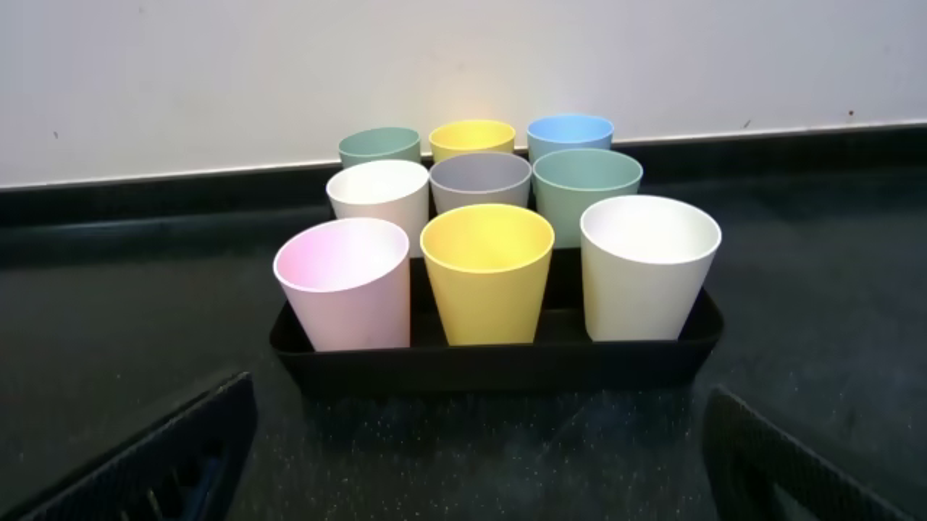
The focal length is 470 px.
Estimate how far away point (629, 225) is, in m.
0.276
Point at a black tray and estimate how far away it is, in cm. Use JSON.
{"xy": [493, 366], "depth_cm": 26.4}
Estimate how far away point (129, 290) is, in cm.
41.0
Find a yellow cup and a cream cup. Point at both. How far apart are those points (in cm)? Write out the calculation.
Yellow cup: at (488, 272), depth ≈ 23.4 cm
Cream cup: at (651, 268), depth ≈ 22.8 cm
Gap across the image ≈ 7.8 cm
Depth gap = 23.4 − 22.8 = 0.6 cm
Total distance = √(gap across the image² + depth gap²) = √(7.8² + 0.6²) = 7.8 cm
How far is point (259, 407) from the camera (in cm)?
28.7
